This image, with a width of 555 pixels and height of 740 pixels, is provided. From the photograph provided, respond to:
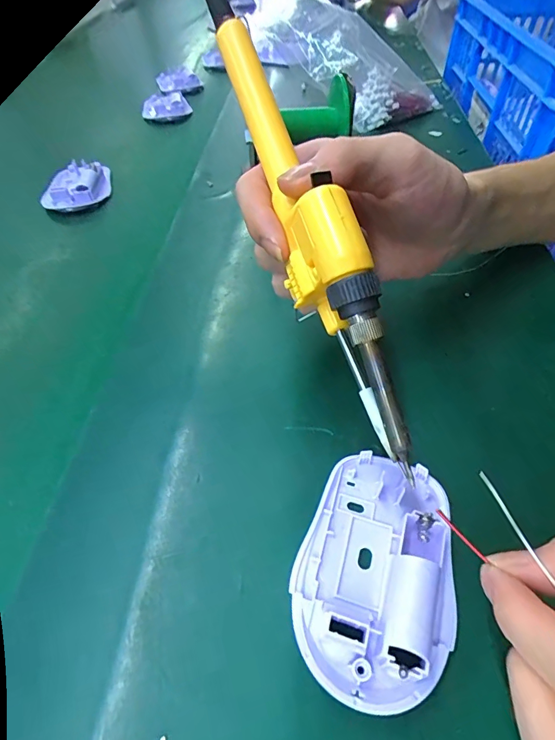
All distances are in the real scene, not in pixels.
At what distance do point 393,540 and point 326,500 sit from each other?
0.033 metres

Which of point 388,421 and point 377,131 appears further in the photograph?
point 377,131

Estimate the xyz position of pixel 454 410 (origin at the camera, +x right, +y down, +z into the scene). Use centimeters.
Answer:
(12.0, 2.8, 28.0)

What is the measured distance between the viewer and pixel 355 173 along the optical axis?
17.0 centimetres

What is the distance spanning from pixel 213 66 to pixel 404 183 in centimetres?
60.2

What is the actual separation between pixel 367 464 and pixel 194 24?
0.885m

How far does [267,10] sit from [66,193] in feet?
2.904

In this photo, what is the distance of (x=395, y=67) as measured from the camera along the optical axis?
20.10 inches

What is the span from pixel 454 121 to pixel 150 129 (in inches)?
14.41

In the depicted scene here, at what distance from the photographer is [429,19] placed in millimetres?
826

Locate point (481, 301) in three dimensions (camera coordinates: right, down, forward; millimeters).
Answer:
(143, -48, 289)

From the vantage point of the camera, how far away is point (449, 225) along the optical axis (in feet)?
0.682

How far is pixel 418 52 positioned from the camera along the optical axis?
68.8 centimetres

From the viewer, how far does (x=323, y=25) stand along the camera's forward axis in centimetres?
50.0

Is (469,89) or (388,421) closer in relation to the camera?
(388,421)

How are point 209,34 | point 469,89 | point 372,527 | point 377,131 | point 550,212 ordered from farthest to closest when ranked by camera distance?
point 209,34, point 469,89, point 377,131, point 550,212, point 372,527

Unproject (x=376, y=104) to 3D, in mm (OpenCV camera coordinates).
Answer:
(110, -293, 457)

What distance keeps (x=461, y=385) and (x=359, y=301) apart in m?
0.167

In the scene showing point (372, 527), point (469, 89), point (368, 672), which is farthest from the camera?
point (469, 89)

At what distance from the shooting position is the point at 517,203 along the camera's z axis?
0.844 ft

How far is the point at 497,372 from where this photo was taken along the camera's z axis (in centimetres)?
28.0

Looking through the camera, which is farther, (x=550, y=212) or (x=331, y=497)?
(x=550, y=212)

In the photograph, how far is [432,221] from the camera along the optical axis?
7.83 inches
